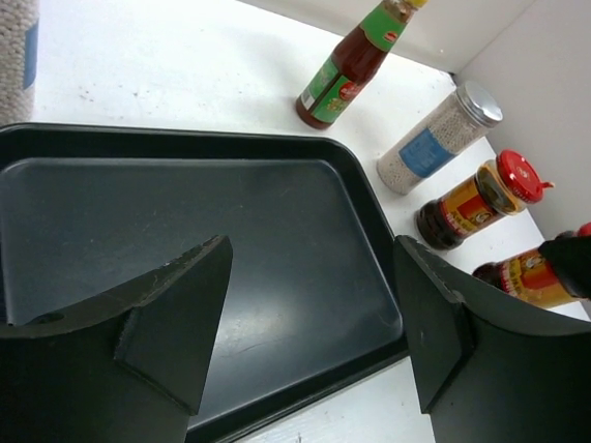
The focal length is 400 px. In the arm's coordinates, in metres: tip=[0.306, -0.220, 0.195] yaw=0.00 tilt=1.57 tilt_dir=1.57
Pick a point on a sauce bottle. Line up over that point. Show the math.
Sauce bottle: at (357, 57)
Spot straight below the gripper: (167, 371)
Gap right in the picture: about 0.087 m
Gap up in the picture: about 0.296 m
Picture right, in the arm's axes = (cos(yaw), sin(yaw)) = (cos(0.00), sin(0.00)) = (1.000, 0.000)
Picture up, in the arm's axes = (-sin(yaw), cos(yaw)) = (0.000, 1.000)
Move = gap right * picture right + gap up * picture up = 0.087 * (1.000, 0.000) + 0.296 * (0.000, 1.000) = (0.087, 0.296) m
Target = tip + move = (0.306, -0.220) + (0.087, 0.296) = (0.393, 0.076) m
Length of the move = sqrt(0.087^2 + 0.296^2) = 0.309 m
Lined up already (within 0.02 m)? 0.309 >= 0.02, so no
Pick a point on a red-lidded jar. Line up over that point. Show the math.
Red-lidded jar: at (504, 184)
Spot straight below the gripper: (167, 371)
Gap right in the picture: about 0.257 m
Gap up in the picture: about 0.193 m
Picture right, in the arm's axes = (cos(yaw), sin(yaw)) = (cos(0.00), sin(0.00)) = (1.000, 0.000)
Picture up, in the arm's axes = (-sin(yaw), cos(yaw)) = (0.000, 1.000)
Move = gap right * picture right + gap up * picture up = 0.257 * (1.000, 0.000) + 0.193 * (0.000, 1.000) = (0.257, 0.193) m
Target = tip + move = (0.306, -0.220) + (0.257, 0.193) = (0.563, -0.027) m
Length of the move = sqrt(0.257^2 + 0.193^2) = 0.321 m
Lined up already (within 0.02 m)? 0.321 >= 0.02, so no
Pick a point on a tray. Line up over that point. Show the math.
Tray: at (105, 204)
Spot straight below the gripper: (167, 371)
Gap right in the picture: about -0.075 m
Gap up in the picture: about 0.107 m
Picture right, in the arm's axes = (cos(yaw), sin(yaw)) = (cos(0.00), sin(0.00)) = (1.000, 0.000)
Picture up, in the arm's axes = (-sin(yaw), cos(yaw)) = (0.000, 1.000)
Move = gap right * picture right + gap up * picture up = -0.075 * (1.000, 0.000) + 0.107 * (0.000, 1.000) = (-0.075, 0.107) m
Target = tip + move = (0.306, -0.220) + (-0.075, 0.107) = (0.231, -0.113) m
Length of the move = sqrt((-0.075)^2 + 0.107^2) = 0.131 m
Lined up already (within 0.02 m)? 0.131 >= 0.02, so no
